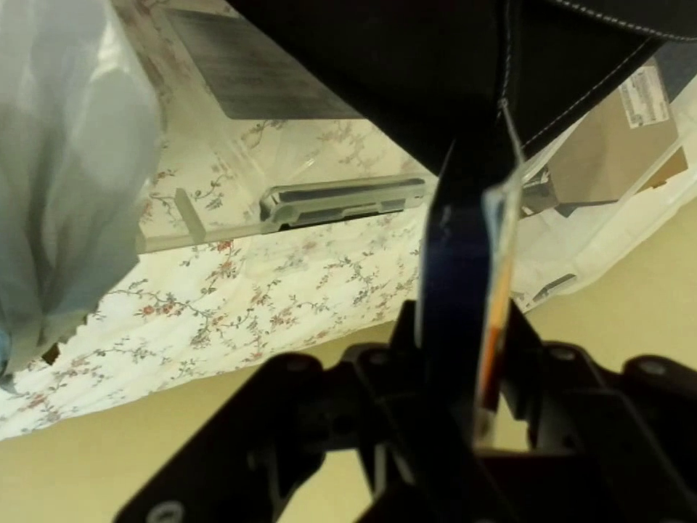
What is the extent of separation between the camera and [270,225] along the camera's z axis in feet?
0.964

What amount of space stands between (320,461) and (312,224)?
21.6 cm

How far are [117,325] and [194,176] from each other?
1.817 feet

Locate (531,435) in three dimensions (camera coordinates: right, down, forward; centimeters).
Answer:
(4.4, 4.2, 12.8)

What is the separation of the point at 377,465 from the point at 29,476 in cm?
105.1

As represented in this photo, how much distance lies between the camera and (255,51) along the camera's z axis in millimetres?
341

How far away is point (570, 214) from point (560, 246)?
0.261 ft

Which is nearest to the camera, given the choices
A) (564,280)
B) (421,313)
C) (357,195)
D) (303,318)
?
(421,313)

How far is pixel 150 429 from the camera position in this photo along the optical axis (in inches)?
42.96

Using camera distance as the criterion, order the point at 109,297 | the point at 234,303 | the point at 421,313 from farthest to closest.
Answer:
1. the point at 234,303
2. the point at 109,297
3. the point at 421,313

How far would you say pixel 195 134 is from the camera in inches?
11.55

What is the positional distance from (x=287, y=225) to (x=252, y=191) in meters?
0.030

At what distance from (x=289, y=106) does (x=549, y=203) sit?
1.019 meters

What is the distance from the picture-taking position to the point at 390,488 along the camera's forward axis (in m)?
0.088

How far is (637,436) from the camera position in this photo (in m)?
0.090

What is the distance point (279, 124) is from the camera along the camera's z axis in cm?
32.2

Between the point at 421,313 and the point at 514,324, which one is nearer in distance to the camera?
the point at 421,313

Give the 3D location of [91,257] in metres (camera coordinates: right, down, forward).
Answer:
(-0.068, -0.001, 0.142)

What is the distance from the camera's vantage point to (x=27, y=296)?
0.135 m

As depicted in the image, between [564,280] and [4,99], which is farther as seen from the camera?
[564,280]

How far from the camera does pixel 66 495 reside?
0.983m

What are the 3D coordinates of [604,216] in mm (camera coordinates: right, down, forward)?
(584, -102, 1202)

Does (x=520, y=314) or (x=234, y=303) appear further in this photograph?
(x=234, y=303)
